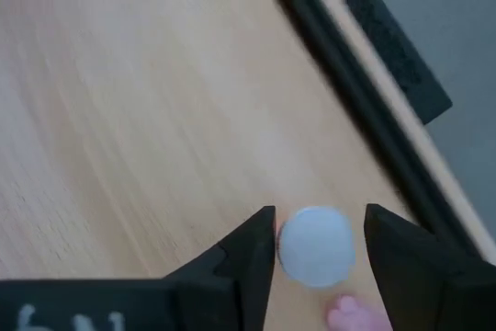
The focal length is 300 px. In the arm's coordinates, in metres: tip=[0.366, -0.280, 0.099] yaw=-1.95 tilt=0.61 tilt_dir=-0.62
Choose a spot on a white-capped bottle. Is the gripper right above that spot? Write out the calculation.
White-capped bottle: pixel (315, 247)
Spot straight below the gripper: (319, 217)
Gap right in the image: about -0.005 m
Gap up in the image: about -0.009 m
Image right, in the arm's axes = (cos(yaw), sin(yaw)) = (cos(-1.95), sin(-1.95)) = (-0.370, -0.929)
Image up, in the arm's axes = (-sin(yaw), cos(yaw)) = (0.929, -0.370)
Move = gap right * image right + gap up * image up = -0.005 * (-0.370, -0.929) + (-0.009) * (0.929, -0.370) = (-0.007, 0.008) m
New position = tip + move = (0.366, -0.280) + (-0.007, 0.008) = (0.359, -0.272) m
Length of the move = sqrt((-0.007)^2 + 0.008^2) = 0.011 m
Lined up (within 0.02 m)? 0.011 < 0.02, so yes
